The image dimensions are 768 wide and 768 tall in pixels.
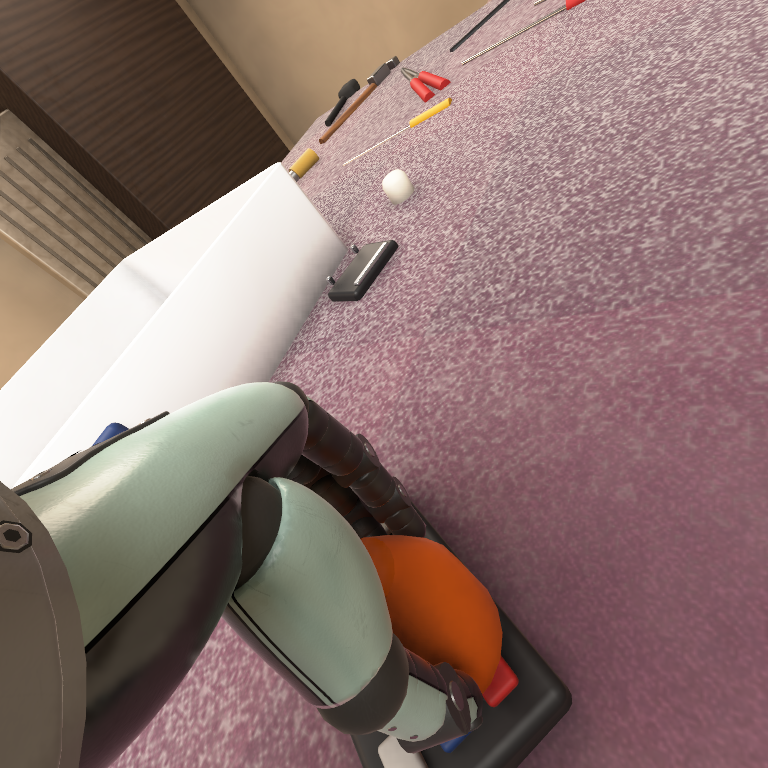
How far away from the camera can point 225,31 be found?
292.5 cm

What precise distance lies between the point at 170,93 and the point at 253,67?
980 mm

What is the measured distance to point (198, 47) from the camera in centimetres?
247.6

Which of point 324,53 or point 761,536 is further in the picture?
point 324,53

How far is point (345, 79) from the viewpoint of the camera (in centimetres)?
289.1

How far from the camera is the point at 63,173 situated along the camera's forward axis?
2155 millimetres

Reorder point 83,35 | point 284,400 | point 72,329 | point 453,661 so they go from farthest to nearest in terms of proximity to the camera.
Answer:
1. point 83,35
2. point 72,329
3. point 453,661
4. point 284,400

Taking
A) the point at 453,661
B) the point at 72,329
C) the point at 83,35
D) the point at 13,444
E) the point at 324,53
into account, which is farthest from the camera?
the point at 324,53

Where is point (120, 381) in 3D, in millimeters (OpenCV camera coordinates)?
(-206, -2, 350)

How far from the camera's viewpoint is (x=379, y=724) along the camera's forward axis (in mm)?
95

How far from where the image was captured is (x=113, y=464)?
0.07 metres

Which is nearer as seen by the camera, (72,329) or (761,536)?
(761,536)

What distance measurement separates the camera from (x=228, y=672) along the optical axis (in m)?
0.26

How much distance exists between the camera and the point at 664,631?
15.8cm

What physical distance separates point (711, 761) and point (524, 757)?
57mm

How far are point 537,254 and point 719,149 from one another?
12.3 cm

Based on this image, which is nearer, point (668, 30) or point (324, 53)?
point (668, 30)

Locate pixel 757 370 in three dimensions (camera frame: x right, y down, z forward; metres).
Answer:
(0.161, -0.006, 0.193)

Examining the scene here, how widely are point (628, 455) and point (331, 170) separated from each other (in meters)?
0.78

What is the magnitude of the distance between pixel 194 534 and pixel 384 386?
27.1cm

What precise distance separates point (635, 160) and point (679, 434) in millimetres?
236

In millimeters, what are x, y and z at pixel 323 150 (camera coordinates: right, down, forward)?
(-131, -506, 971)

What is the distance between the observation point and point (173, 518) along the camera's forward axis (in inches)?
2.61
